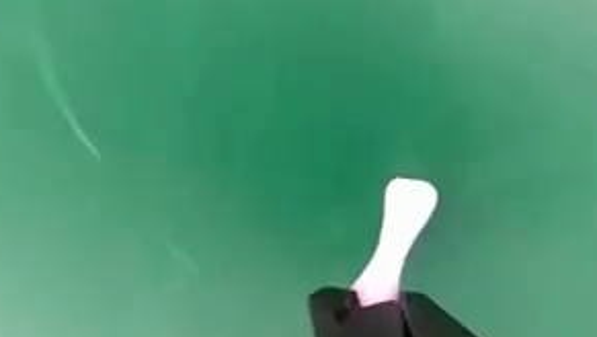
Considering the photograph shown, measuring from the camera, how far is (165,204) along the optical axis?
124 millimetres

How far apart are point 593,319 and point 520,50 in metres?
0.054

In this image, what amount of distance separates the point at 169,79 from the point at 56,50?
0.020 m

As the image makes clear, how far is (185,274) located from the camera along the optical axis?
0.417 ft

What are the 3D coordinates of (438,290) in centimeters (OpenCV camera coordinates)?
(2.7, 2.3, 12.4)

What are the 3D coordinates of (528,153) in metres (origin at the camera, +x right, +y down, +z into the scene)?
(0.041, -0.003, 0.116)

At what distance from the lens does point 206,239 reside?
0.125 metres

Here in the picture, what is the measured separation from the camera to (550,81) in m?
0.113

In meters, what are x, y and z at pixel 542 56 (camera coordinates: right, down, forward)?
(0.042, -0.019, 0.112)

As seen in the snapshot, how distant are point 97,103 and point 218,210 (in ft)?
0.094

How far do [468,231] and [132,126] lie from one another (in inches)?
2.52

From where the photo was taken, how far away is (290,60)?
0.116 meters

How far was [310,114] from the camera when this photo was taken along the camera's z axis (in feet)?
0.385

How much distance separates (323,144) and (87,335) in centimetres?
6.1

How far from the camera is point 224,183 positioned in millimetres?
122

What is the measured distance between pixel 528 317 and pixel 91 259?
3.33 inches

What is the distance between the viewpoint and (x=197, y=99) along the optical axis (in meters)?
0.118

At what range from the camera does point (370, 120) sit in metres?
0.117
